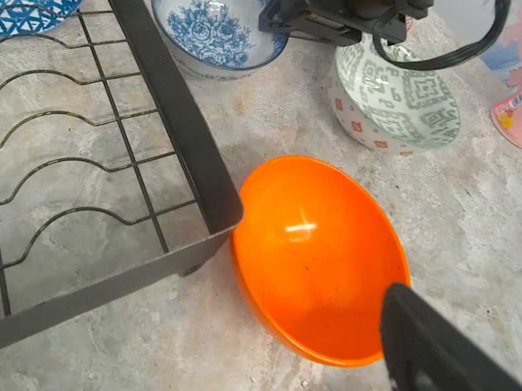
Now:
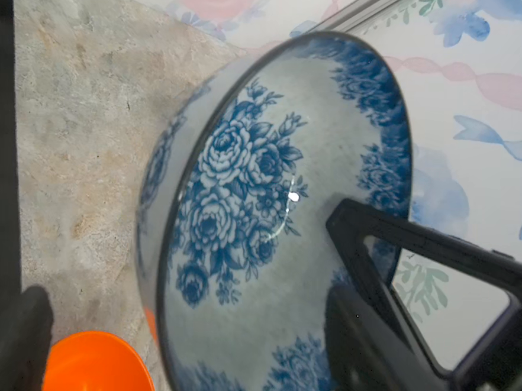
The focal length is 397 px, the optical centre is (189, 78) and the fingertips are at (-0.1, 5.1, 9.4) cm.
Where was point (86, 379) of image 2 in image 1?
[298, 201]
